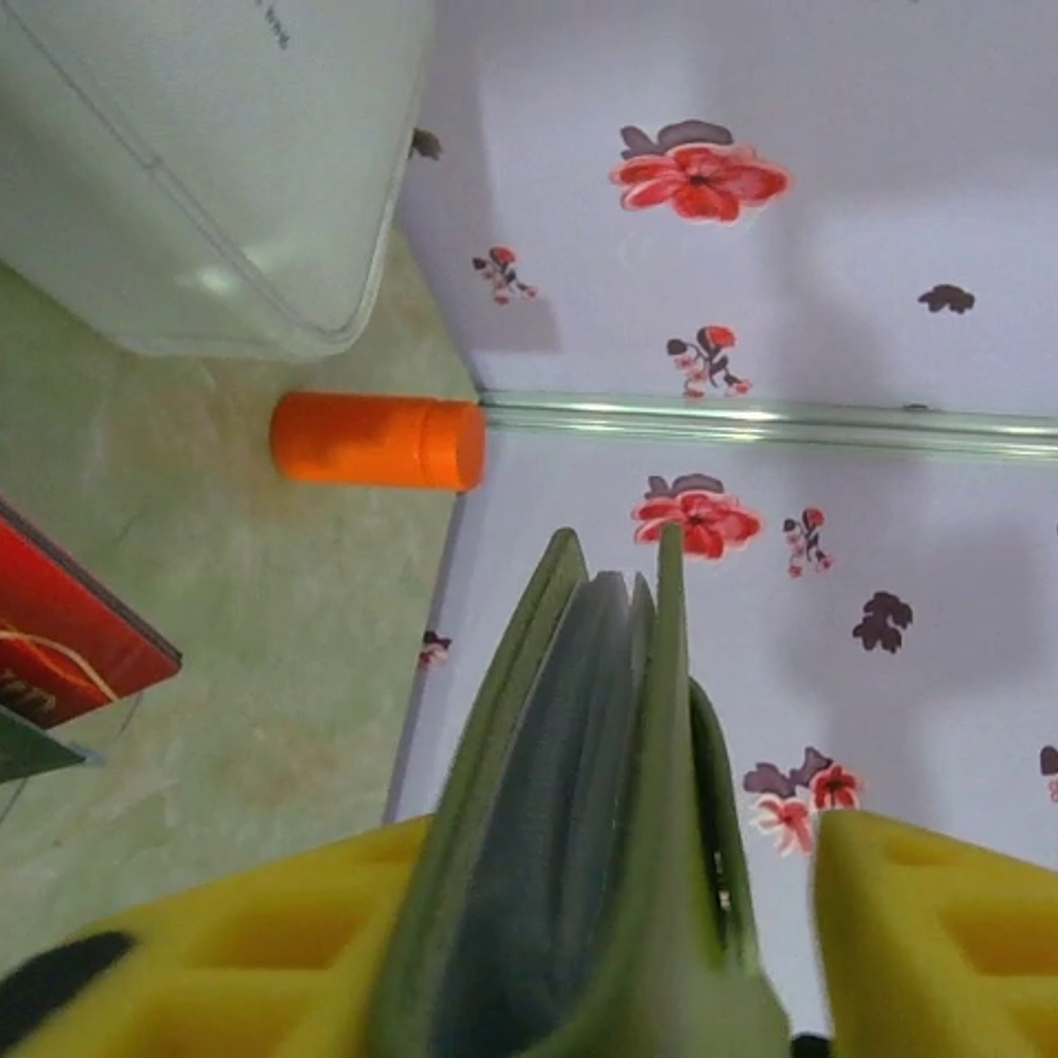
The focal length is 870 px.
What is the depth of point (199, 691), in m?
0.437
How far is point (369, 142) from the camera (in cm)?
37.7
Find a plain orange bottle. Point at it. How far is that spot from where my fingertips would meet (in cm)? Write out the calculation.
Where the fingertips would meet: at (651, 799), depth ≈ 9.5 cm
Plain orange bottle: at (378, 441), depth ≈ 47.7 cm
Ahead = object depth − fingertip depth = 47.7 − 9.5 = 38.2 cm
Right of the fingertips ≈ -14.6 cm
Down from the fingertips ≈ -7.7 cm
Straight-line distance = √(ahead² + right² + down²) = √(38.2² + (-14.6)² + (-7.7)²) = 41.6 cm
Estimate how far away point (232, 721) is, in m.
0.469
